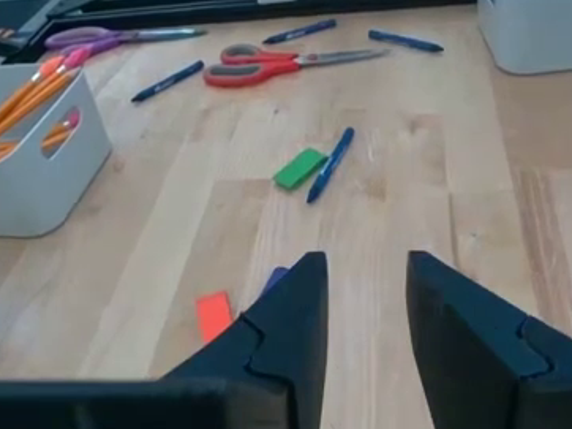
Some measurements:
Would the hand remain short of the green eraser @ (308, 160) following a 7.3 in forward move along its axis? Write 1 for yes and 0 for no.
1
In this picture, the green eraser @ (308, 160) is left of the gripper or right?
Left.
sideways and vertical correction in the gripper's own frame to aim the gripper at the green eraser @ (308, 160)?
Left by 0.8 in, down by 2.7 in.
